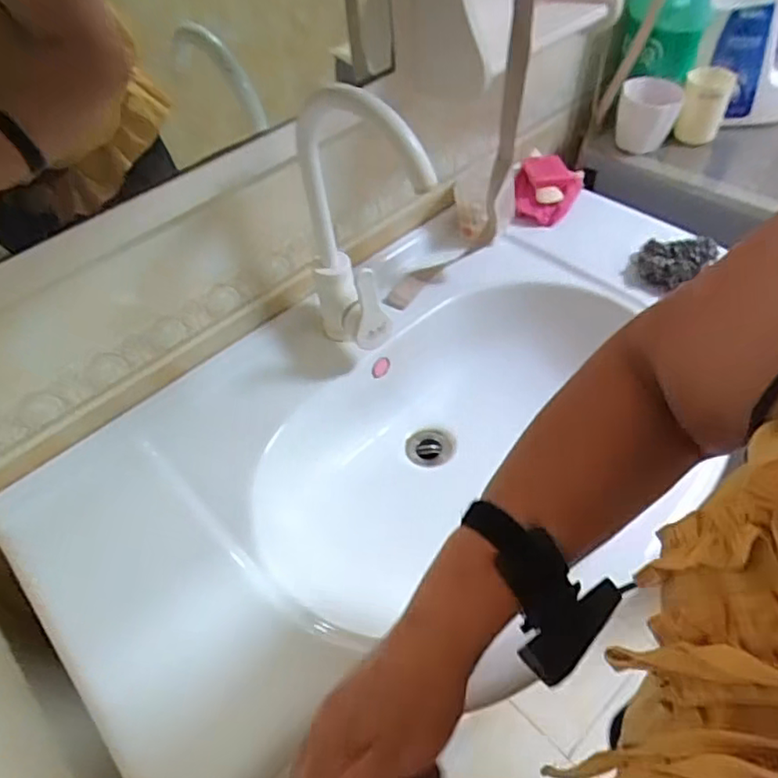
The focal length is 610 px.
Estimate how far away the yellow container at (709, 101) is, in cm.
93.7
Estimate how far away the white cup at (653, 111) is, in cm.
93.8
